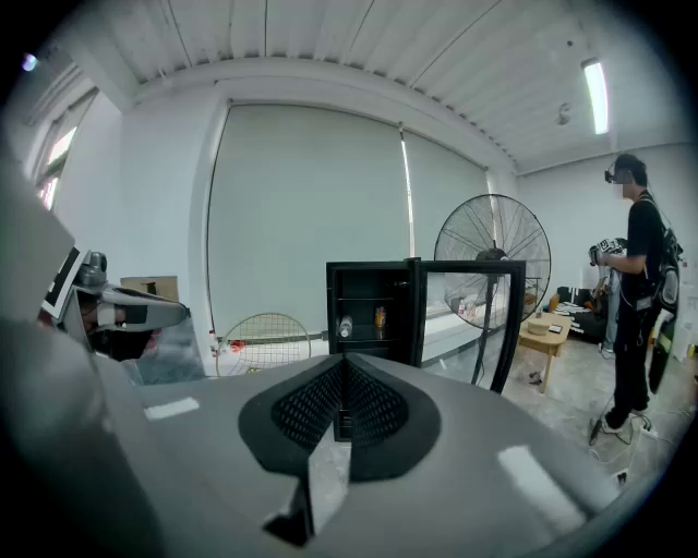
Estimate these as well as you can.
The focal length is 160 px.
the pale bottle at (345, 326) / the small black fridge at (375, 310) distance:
0.23 metres
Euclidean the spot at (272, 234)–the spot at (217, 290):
0.58 metres
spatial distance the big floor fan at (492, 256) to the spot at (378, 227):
0.88 metres
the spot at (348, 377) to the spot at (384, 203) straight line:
1.49 metres
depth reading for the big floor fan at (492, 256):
0.77 metres
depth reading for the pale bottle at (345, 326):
0.81 metres
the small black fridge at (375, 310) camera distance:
0.95 metres
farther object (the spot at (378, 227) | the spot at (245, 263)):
the spot at (378, 227)
